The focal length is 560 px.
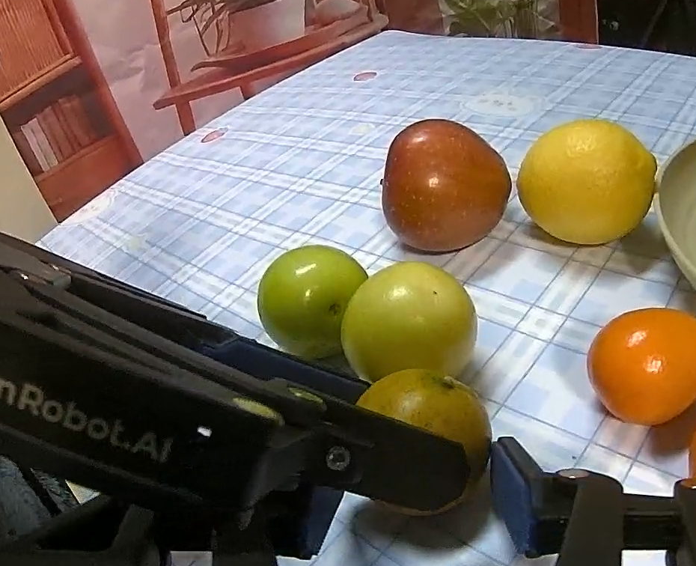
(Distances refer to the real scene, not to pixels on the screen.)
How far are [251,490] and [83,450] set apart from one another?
2.7 cm

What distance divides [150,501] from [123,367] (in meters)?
0.02

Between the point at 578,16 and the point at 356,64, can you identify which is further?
the point at 578,16

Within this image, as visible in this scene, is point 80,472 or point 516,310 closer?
point 80,472

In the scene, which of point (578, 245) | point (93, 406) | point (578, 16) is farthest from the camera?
point (578, 16)

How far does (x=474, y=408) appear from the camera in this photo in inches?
5.99

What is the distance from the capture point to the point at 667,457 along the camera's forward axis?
0.499ft

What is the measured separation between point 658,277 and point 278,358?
0.529 ft

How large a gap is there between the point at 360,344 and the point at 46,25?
92.3 centimetres

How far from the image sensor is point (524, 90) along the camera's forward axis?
1.321 ft

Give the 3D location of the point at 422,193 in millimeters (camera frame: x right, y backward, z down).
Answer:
(32, -239, -39)

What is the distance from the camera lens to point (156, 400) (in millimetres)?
76

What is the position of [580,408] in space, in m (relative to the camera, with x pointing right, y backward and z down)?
(0.080, -0.179, 0.043)

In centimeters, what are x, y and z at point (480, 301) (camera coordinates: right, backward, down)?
(5.6, -23.5, 0.8)

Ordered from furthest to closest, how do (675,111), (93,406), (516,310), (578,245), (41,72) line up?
(41,72) → (675,111) → (578,245) → (516,310) → (93,406)

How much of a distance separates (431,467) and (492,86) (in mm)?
376

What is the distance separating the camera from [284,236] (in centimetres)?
32.3

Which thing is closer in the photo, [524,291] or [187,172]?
[524,291]

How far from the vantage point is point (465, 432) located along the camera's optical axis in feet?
0.48

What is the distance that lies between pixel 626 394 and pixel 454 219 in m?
0.11

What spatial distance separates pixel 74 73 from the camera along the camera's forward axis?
33.37 inches

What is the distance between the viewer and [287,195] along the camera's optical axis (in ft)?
1.19

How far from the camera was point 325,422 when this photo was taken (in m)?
0.11
